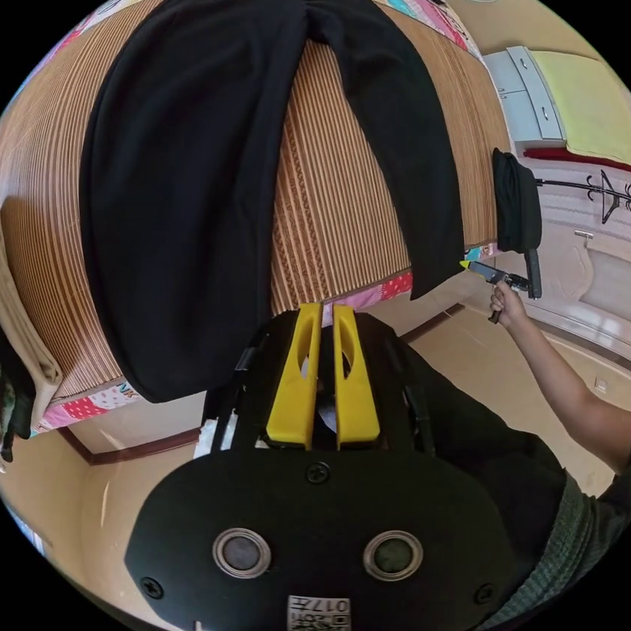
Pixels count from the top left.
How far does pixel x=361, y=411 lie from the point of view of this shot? ~0.068 m.
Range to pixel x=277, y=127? ~0.176 m.
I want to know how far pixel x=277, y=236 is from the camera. ~0.231 m.
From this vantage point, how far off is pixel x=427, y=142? ~0.260 m.
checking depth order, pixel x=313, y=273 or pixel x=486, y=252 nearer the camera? Pixel x=313, y=273.
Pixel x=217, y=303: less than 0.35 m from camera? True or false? True.
